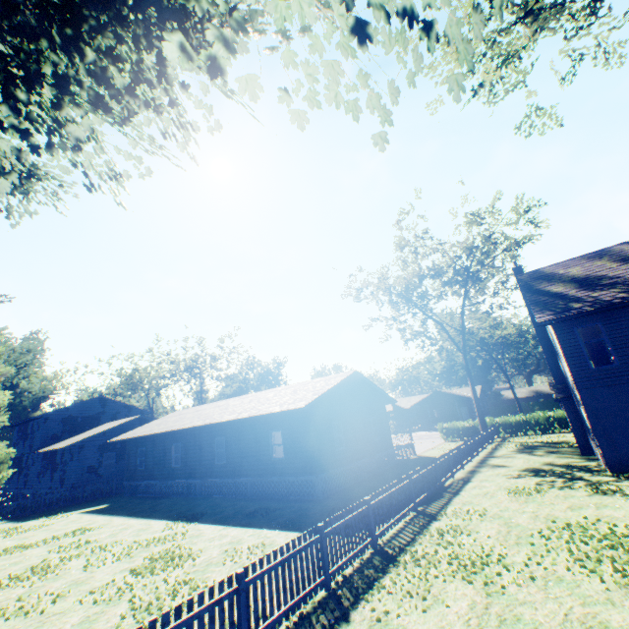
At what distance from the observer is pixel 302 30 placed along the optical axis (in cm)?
874

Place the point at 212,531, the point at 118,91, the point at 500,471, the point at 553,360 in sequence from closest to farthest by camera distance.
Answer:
the point at 118,91 < the point at 212,531 < the point at 500,471 < the point at 553,360

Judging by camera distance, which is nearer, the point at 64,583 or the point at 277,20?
the point at 277,20

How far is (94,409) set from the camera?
37812mm

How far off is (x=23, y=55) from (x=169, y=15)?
127 inches

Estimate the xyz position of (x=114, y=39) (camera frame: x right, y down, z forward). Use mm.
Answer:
(-5020, -6895, 7895)

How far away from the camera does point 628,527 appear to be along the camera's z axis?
8.22 meters

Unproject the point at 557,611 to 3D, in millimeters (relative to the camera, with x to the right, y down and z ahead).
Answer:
(4187, 5118, 5414)

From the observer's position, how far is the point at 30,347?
119ft

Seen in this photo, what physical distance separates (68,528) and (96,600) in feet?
41.3

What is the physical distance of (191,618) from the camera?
4719 millimetres

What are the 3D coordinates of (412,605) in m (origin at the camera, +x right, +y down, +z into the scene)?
(1.90, 5.68, 6.12)

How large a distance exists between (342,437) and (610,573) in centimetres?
1367

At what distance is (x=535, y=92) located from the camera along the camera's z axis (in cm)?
832

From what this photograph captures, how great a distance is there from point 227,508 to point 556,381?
68.2 feet

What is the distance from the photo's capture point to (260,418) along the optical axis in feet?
62.7

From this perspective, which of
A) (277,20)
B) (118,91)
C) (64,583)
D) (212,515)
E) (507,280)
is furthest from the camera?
(507,280)

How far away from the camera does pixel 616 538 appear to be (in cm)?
765

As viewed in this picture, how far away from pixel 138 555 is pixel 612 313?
22025mm

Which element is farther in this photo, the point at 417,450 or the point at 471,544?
the point at 417,450

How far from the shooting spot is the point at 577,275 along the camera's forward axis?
17.9 meters

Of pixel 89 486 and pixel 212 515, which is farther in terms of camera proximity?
pixel 89 486

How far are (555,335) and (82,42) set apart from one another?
21178mm
